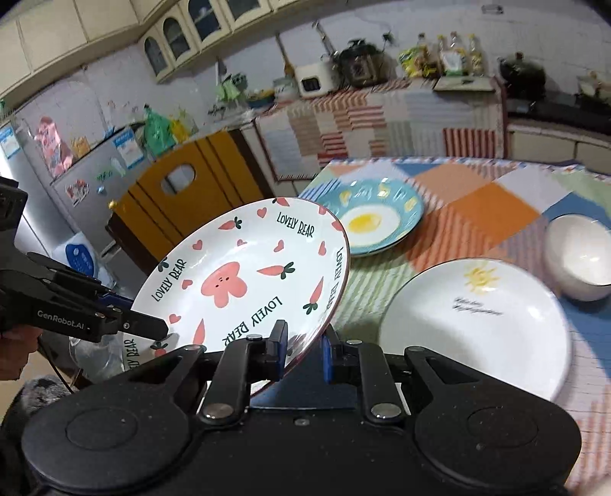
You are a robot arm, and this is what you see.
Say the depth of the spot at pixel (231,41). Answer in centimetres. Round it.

148 centimetres

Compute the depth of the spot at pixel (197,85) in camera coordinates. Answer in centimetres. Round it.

194 centimetres

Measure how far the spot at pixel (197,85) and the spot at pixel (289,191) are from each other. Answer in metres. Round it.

1.33 metres

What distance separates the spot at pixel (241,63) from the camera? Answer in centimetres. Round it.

164 centimetres

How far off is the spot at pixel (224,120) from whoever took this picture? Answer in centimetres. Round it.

198 centimetres

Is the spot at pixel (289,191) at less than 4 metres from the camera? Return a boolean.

true

